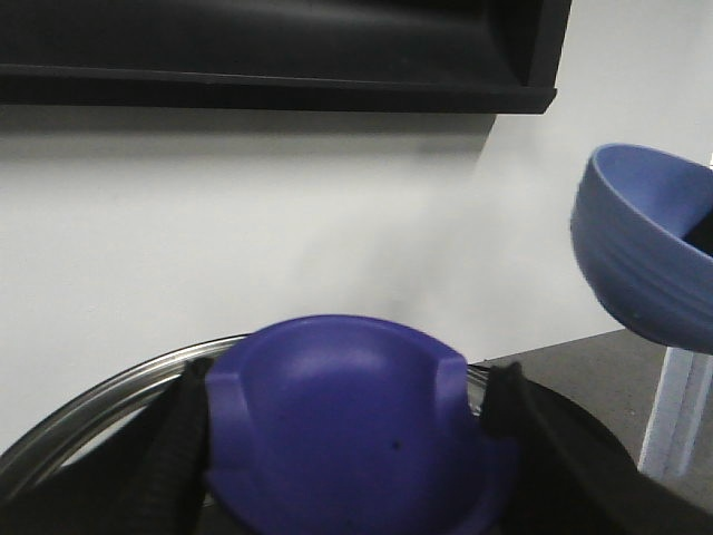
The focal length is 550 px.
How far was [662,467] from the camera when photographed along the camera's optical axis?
0.50 m

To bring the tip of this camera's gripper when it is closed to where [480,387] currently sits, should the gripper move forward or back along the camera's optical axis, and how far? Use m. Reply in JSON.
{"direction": "forward", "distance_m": 0.070}

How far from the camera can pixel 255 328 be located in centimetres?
51.8

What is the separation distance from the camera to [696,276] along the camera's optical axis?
0.25 m

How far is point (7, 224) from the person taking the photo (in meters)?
0.40

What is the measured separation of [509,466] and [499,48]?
46.2 centimetres

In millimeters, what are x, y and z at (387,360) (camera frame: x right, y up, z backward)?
(7, -26, -124)

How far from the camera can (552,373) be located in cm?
63.8

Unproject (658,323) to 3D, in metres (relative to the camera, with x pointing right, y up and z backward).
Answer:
(0.144, -0.037, -0.264)

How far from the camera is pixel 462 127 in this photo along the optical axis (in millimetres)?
551

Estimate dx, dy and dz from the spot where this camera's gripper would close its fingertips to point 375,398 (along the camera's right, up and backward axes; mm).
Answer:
(4, 0, -1)

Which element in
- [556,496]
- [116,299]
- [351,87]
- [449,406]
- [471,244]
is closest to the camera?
[556,496]

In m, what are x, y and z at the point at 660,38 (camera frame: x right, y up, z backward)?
(0.342, 0.234, -0.627)

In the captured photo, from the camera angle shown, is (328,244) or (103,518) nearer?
(103,518)

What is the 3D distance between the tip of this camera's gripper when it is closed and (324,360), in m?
0.01

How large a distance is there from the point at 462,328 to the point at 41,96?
0.47 metres

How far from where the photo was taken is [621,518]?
66mm

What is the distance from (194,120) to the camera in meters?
0.44

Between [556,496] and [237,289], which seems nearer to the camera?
[556,496]

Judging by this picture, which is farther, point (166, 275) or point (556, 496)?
point (166, 275)

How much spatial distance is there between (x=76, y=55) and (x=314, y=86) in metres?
0.16

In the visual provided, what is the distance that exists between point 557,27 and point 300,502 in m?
0.48

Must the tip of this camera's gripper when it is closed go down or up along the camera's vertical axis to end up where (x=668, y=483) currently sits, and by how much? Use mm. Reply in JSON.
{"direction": "down", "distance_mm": 175}

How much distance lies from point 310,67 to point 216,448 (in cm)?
35.8

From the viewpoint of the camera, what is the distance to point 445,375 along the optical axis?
0.12 m

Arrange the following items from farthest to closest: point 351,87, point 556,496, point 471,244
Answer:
point 471,244 → point 351,87 → point 556,496

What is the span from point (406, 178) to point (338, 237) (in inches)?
3.52
